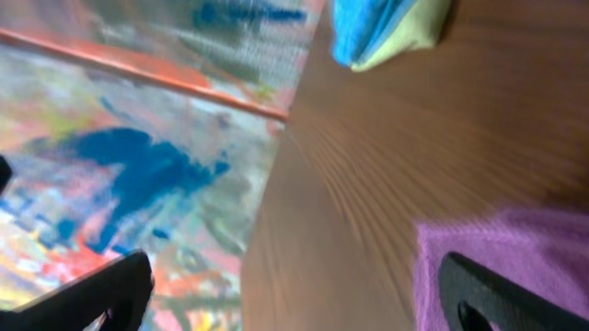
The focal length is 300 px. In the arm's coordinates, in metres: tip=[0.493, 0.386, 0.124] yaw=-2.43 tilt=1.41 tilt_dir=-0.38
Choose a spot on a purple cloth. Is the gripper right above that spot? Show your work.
Purple cloth: at (528, 244)
Spot straight below the gripper: (564, 304)
Error right in the image ~ -0.003 m
Error up in the image ~ 0.029 m
Image right, in the arm's axes = (cos(yaw), sin(yaw)) = (cos(-2.43), sin(-2.43)) = (-0.757, -0.653)
Image up, in the arm's axes = (-sin(yaw), cos(yaw)) = (0.653, -0.757)
Move = error right * image right + error up * image up = -0.003 * (-0.757, -0.653) + 0.029 * (0.653, -0.757) = (0.021, -0.020) m
New position = tip + move = (0.493, 0.386) + (0.021, -0.020) = (0.514, 0.366) m
Distance to move = sqrt(0.021**2 + (-0.020)**2) = 0.029 m
Lined up (within 0.02 m)? 0.029 >= 0.02, so no
